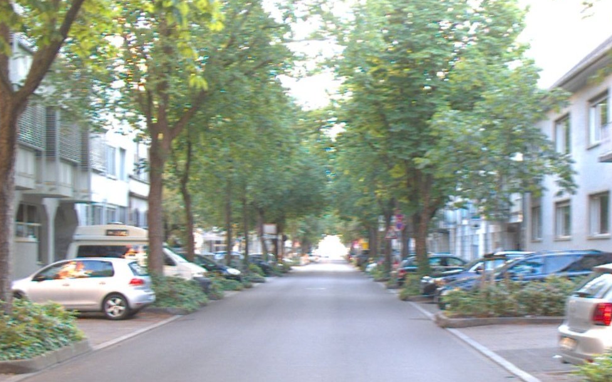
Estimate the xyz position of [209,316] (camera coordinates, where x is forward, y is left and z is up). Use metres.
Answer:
(27.12, 2.58, -3.20)

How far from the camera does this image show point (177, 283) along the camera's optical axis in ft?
101

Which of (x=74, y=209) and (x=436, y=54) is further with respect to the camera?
(x=74, y=209)

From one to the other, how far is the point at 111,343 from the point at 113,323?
17.9 ft

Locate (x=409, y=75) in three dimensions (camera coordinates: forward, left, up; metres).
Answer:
(34.47, -3.53, 3.73)

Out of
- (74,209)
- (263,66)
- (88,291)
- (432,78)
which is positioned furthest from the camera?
(74,209)

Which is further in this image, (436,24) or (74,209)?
(74,209)

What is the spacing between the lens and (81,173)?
3830 centimetres

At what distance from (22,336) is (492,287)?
11.0m

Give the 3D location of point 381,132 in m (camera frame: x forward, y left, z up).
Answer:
(37.33, -2.77, 2.05)

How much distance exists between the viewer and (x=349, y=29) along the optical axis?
94.4 feet

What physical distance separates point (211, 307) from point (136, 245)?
399 cm

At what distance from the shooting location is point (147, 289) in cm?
2572

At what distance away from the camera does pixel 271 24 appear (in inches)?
1092

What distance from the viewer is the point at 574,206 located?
1499 inches

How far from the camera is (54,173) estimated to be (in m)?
35.8

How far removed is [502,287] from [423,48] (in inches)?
466

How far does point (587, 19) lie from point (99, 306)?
16218mm

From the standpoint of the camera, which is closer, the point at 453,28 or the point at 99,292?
the point at 99,292

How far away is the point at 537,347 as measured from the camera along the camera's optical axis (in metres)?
16.3

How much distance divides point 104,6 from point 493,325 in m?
10.0

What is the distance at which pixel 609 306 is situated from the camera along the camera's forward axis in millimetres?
11078

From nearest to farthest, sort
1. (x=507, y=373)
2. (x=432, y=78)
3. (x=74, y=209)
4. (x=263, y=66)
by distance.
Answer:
(x=507, y=373) → (x=263, y=66) → (x=432, y=78) → (x=74, y=209)
